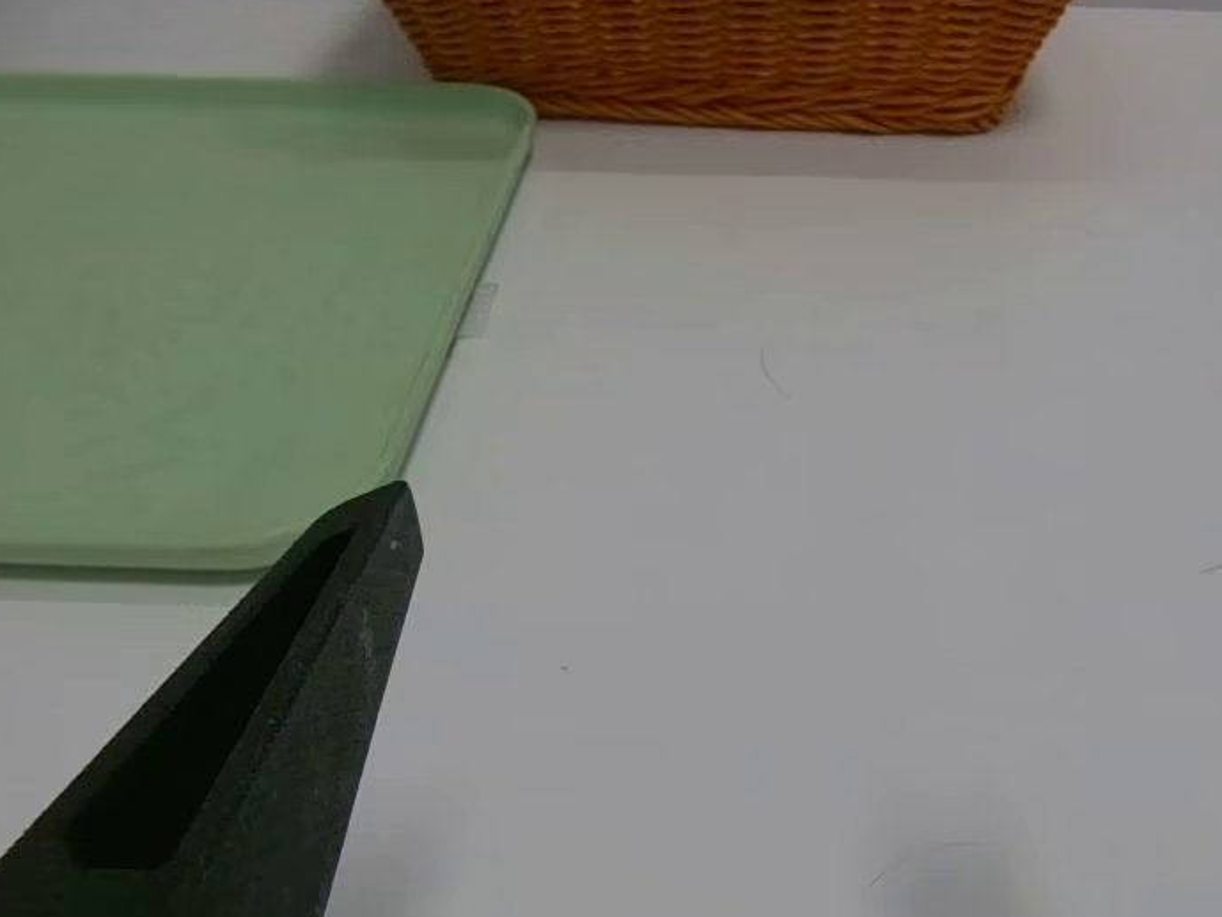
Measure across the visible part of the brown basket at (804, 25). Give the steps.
Real size ≈ 23.5 cm
Edge pixels: (403, 27), (1050, 27)
Size in pixels = 1050 - 403 = 647 px
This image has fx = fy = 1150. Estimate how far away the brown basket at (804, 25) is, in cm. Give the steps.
Depth = focal length × real size / size in pixels = 1150 × 23.5 / 647 = 41.8 cm
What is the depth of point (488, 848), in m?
0.210
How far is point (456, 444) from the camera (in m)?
0.299
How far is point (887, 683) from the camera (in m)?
0.241
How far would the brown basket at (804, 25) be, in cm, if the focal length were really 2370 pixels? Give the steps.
Depth = focal length × real size / size in pixels = 2370 × 23.5 / 647 = 86.1 cm
